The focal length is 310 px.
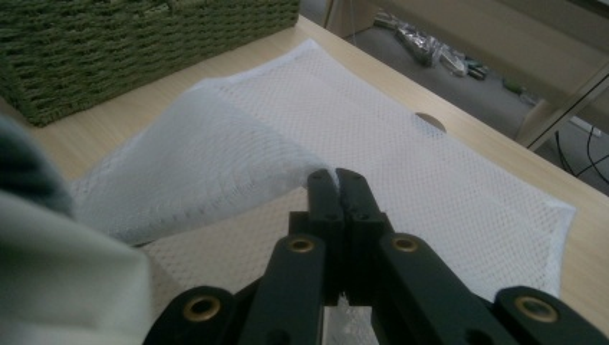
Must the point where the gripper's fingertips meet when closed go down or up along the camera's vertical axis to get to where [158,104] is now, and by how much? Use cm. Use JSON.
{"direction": "up", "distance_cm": 7.5}

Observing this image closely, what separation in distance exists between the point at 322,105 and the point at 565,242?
0.976 feet

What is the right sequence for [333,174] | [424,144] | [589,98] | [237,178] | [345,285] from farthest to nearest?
[589,98], [424,144], [237,178], [333,174], [345,285]

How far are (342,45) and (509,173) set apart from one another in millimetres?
298

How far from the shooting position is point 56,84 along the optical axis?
254 mm

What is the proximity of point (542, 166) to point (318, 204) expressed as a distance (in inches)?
17.74

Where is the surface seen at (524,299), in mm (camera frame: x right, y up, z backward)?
(41, -24, -58)

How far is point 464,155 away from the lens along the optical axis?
1.229 ft

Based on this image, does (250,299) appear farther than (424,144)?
No

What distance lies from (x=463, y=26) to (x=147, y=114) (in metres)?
1.496

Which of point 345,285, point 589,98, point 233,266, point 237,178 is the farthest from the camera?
point 589,98

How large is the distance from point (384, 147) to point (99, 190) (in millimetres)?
270

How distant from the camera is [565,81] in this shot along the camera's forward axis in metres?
1.287

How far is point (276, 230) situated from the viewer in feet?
0.827

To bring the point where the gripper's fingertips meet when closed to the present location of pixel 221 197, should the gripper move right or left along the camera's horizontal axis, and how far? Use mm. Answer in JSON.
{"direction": "left", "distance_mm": 49}

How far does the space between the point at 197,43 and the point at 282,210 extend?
8.76 inches

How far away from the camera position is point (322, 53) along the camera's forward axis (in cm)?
44.8

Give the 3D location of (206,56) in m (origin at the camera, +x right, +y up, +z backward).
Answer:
(-0.118, 0.139, -0.374)

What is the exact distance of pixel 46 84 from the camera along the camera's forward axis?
0.249 m

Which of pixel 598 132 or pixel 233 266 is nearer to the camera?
pixel 233 266

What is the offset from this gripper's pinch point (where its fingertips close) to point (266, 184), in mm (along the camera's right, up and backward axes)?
(-26, 1, -32)

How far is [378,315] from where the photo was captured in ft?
0.255

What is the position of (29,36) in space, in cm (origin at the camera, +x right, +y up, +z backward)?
(-19.7, 9.8, -22.4)

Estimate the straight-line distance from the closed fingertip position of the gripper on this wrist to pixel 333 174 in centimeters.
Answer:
1.1

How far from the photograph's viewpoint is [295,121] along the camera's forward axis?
13.50 inches

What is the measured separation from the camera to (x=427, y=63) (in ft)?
6.934

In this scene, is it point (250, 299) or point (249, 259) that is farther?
point (249, 259)
